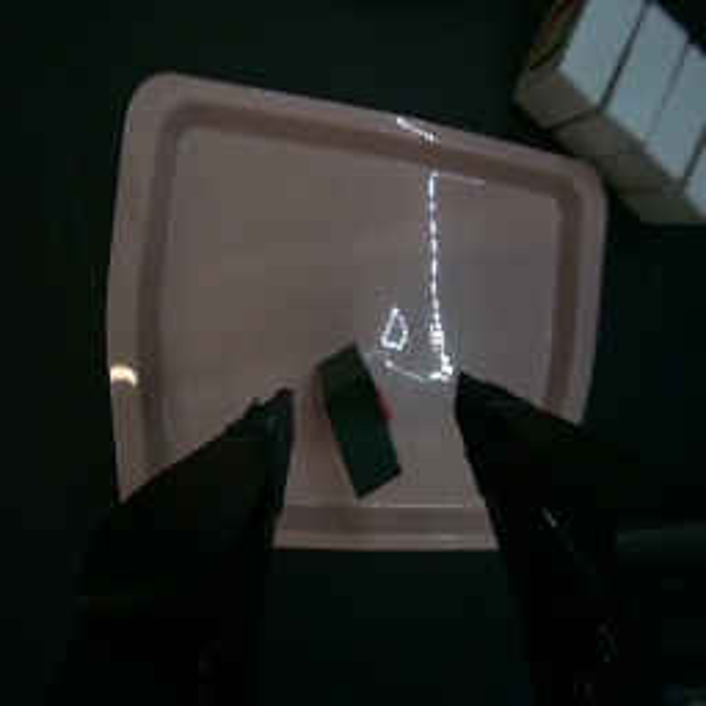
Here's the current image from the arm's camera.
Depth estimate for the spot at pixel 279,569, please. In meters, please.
Approximately 0.244 m.
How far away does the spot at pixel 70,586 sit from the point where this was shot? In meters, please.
I'd estimate 0.223 m.
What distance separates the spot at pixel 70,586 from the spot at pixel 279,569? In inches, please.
I'd say 4.2 in.
